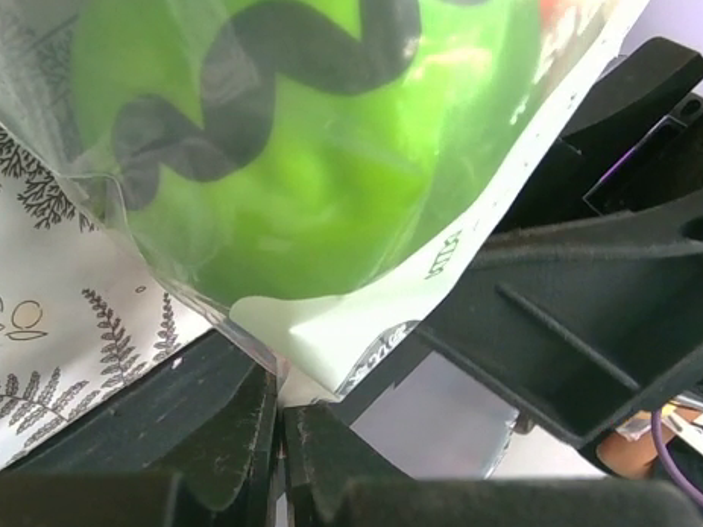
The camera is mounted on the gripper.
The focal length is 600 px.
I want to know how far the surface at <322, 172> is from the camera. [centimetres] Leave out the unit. 8.3
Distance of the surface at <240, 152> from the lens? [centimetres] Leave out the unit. 8.1
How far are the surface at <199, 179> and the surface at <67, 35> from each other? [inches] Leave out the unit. 1.0
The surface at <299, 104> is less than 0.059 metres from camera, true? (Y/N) N
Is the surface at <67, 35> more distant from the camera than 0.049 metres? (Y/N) Y
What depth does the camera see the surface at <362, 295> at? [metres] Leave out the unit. 0.097
